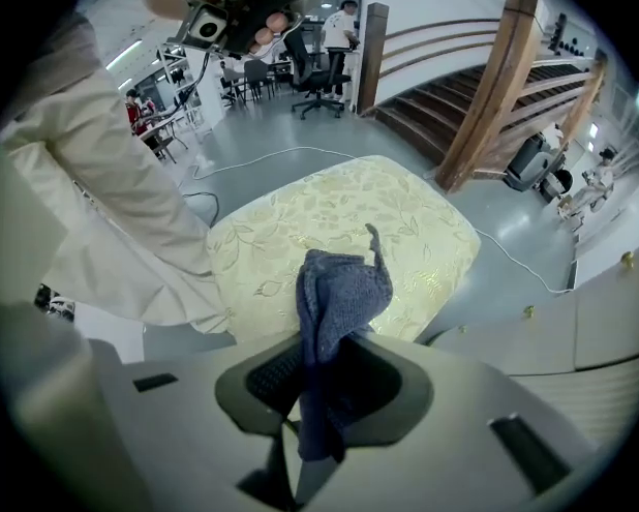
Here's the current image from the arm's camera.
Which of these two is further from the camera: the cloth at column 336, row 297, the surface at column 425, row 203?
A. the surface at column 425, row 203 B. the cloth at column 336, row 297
A
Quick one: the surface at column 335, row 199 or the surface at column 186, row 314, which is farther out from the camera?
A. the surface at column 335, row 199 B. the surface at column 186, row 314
B
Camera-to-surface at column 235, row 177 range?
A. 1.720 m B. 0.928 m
B
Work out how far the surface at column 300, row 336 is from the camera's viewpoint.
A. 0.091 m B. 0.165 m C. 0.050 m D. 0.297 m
A
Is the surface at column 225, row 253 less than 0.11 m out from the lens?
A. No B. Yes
A
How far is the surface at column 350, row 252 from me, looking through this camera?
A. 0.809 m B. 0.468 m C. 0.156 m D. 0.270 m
C
